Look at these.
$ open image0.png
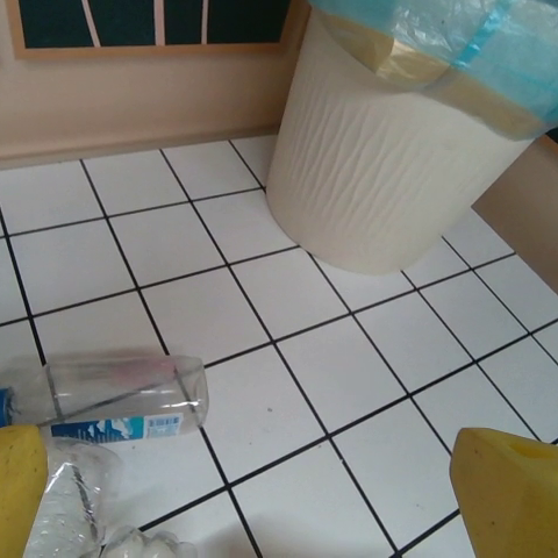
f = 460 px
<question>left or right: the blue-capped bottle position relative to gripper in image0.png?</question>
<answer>Left.</answer>
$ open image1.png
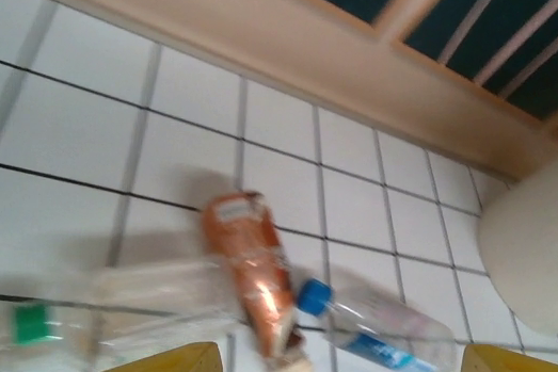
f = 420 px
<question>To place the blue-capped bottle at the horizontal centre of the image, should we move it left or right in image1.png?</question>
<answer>Left.</answer>
